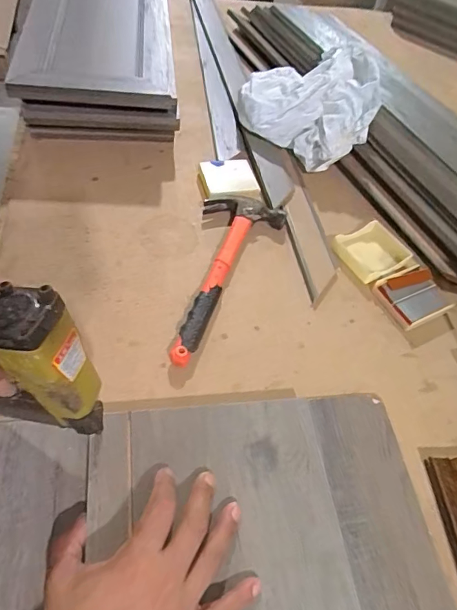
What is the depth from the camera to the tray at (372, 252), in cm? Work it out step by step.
Edge pixels: (332, 240), (412, 258)
Actual size parallel to the image plane ≈ 10.4 cm
Size in pixels = √((412 − 332)² + (258 − 240)²) = 82 px
Focal length ≈ 440 px
Depth = focal length × actual size ÷ size in pixels = 440 × 10.4 ÷ 82 = 55.8 cm
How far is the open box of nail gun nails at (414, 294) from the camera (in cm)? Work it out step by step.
Edge pixels: (393, 274), (430, 320)
Actual size parallel to the image plane ≈ 7.0 cm
Size in pixels = √((430 − 393)² + (320 − 274)²) = 59 px
Depth = focal length × actual size ÷ size in pixels = 440 × 7.0 ÷ 59 = 52.2 cm
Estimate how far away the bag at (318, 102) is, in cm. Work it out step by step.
Edge pixels: (238, 103), (381, 103)
Actual size parallel to the image plane ≈ 21.1 cm
Size in pixels = 381 − 238 = 143 px
Depth = focal length × actual size ÷ size in pixels = 440 × 21.1 ÷ 143 = 64.9 cm
